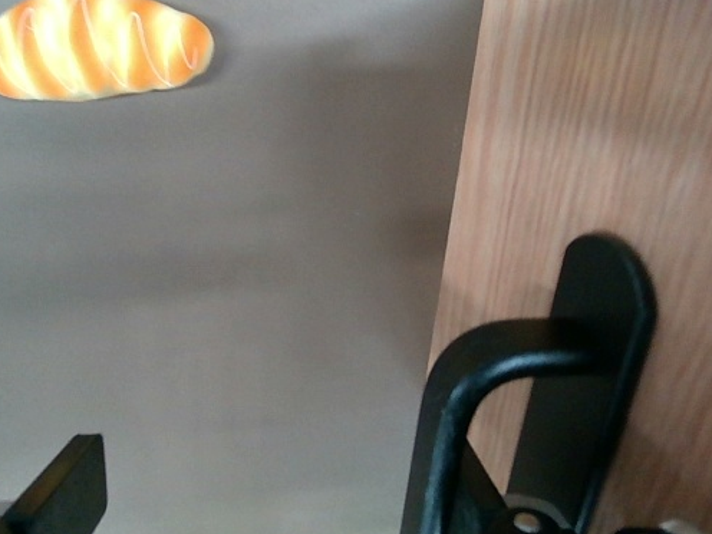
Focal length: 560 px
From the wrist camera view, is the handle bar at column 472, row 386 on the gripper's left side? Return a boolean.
false
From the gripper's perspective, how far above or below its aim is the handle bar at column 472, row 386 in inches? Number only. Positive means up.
1.0
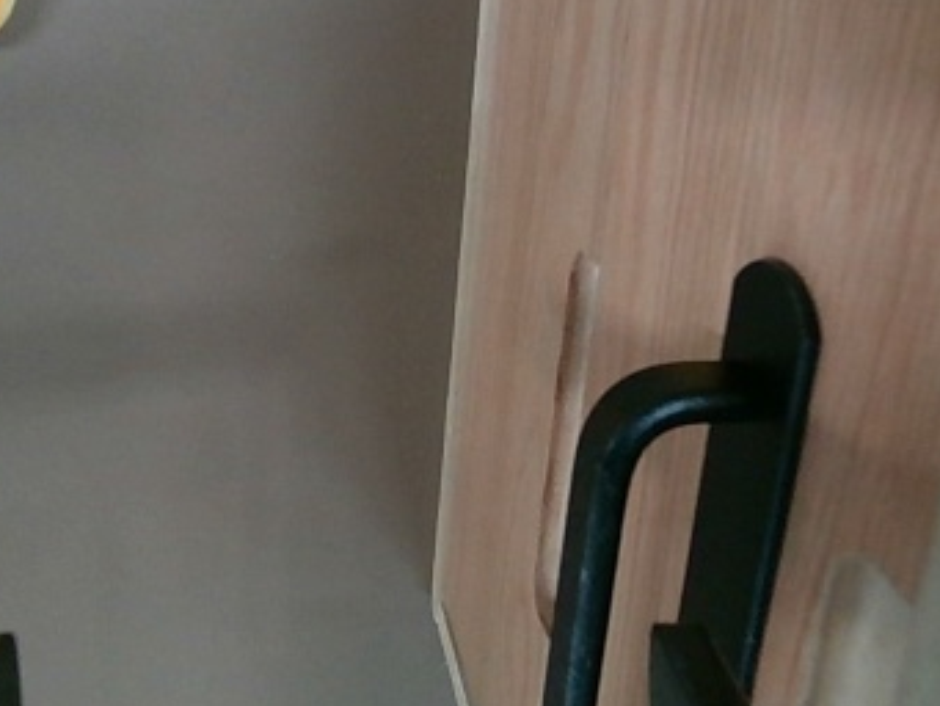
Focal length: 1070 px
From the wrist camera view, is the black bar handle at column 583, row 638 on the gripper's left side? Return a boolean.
false
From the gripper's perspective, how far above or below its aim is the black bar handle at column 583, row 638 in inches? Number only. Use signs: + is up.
-1.2
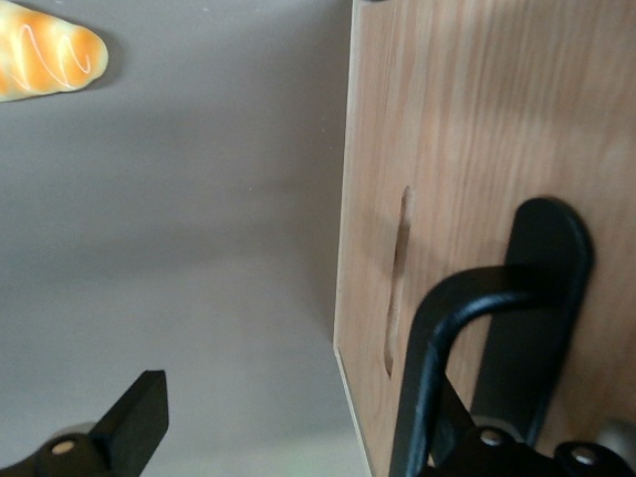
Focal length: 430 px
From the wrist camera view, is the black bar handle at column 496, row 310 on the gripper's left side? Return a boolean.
false
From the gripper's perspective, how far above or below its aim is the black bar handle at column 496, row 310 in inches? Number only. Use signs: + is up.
1.3
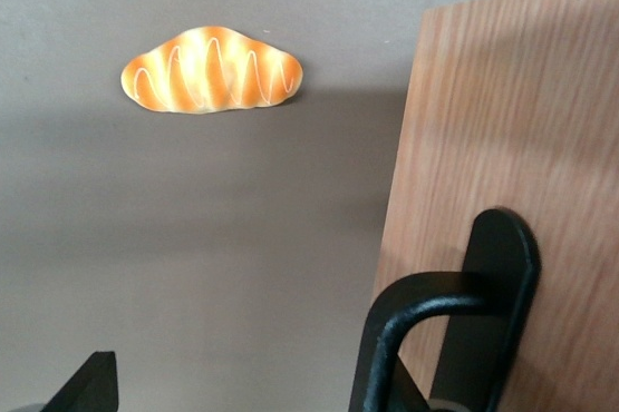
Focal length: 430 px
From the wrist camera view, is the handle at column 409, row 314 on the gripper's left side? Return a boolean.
false
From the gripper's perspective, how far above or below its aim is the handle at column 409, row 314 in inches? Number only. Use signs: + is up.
1.0
